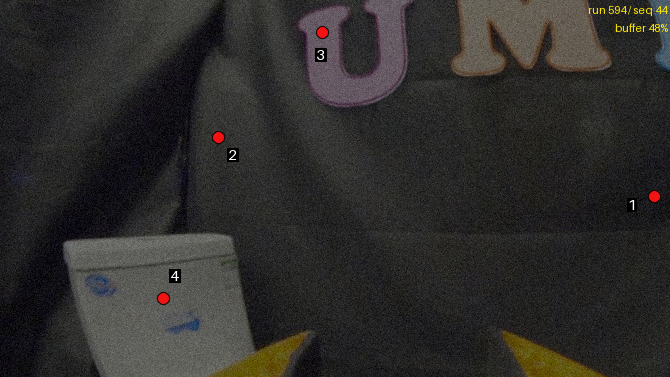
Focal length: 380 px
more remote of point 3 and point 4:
Point 3.
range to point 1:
54.5 centimeters.
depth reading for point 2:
96.2 centimeters.
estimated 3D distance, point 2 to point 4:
52.0 centimeters.
